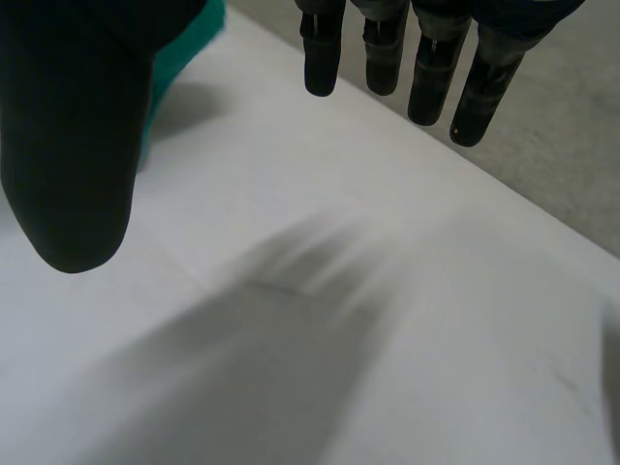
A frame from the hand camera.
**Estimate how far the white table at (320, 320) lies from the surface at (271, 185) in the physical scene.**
about 129 mm

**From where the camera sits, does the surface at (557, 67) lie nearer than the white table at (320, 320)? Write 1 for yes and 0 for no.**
0

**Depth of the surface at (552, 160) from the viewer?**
about 558 mm

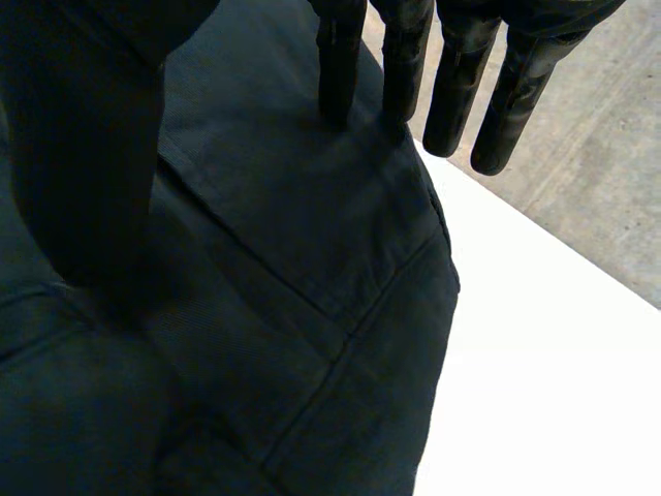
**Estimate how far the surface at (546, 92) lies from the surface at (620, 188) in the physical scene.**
about 153 mm

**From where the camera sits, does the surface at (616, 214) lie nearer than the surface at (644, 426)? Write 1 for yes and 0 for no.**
0

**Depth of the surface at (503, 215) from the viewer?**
about 488 mm

